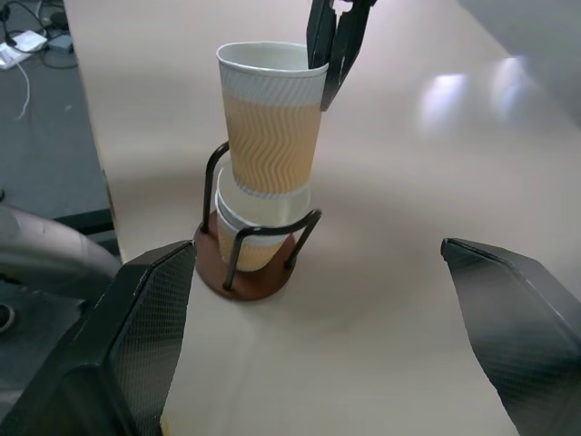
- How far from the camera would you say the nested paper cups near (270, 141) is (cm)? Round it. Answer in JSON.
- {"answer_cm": 21}
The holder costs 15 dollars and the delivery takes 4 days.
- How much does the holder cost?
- The holder costs 15 dollars.
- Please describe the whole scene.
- A pale, shiny table holds a holder with a round brown base and dark bent rods, with paper cups in white and tan stacked in it. A dark gripper reaches in from the top at the rim of the upper cup, while another gripper's open jaws show at the lower corners. Cables and grey equipment are visible off the table on the left.
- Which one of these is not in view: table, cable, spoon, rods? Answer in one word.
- Spoon
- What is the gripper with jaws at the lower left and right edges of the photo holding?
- Nothing, its jaws are empty
